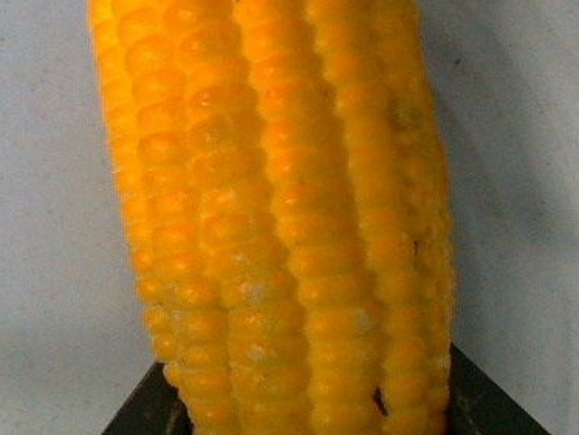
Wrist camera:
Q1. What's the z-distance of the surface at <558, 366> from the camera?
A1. Around 12.6 cm.

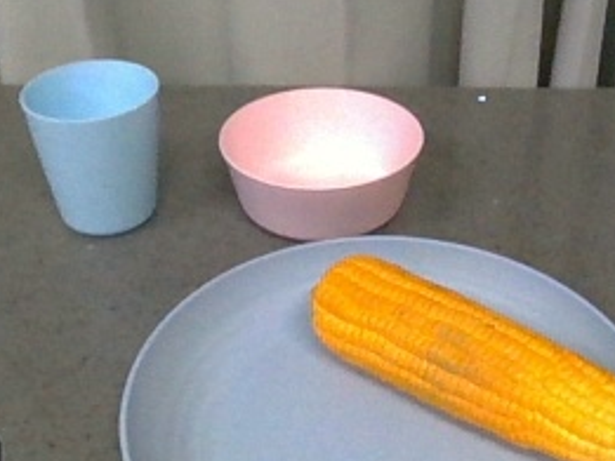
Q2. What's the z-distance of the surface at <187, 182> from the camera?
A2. Around 60.7 cm.

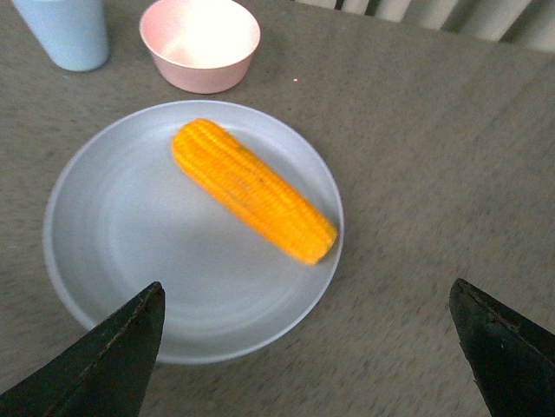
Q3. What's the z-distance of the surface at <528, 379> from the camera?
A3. Around 7.3 cm.

